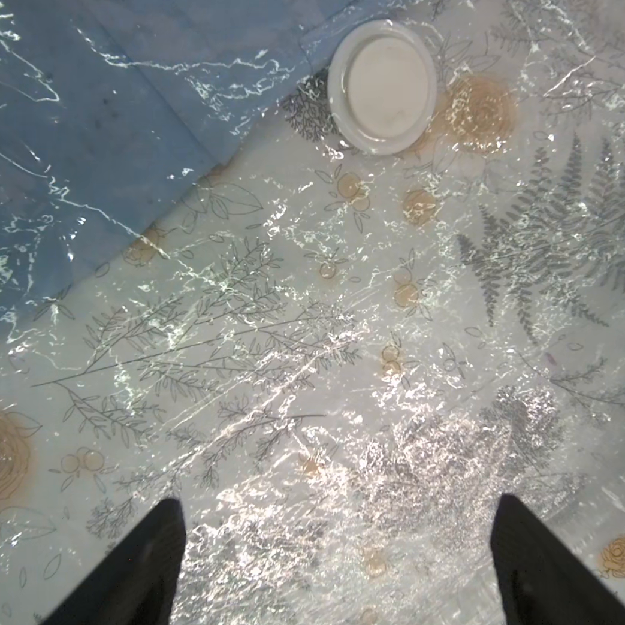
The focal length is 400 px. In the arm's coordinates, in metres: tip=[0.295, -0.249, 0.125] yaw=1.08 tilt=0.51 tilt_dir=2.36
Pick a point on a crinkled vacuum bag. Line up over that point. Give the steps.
Crinkled vacuum bag: at (371, 343)
Where the gripper would land: (296, 396)
Gap right in the image ≈ 0.039 m
Gap up in the image ≈ 0.025 m
Image right, in the arm's axes = (cos(yaw), sin(yaw)) = (cos(1.08), sin(1.08)) = (0.471, 0.882)
Image up, in the arm's axes = (-sin(yaw), cos(yaw)) = (-0.882, 0.471)
Move = gap right × image right + gap up × image up = 0.039 × (0.471, 0.882) + 0.025 × (-0.882, 0.471) = (-0.004, 0.046) m
New position = tip + move = (0.295, -0.249) + (-0.004, 0.046) = (0.291, -0.203) m
Length of the move = √((-0.004)² + 0.046²) = 0.046 m
Lined up already (within 0.02 m)? 0.046 ≥ 0.02, so no
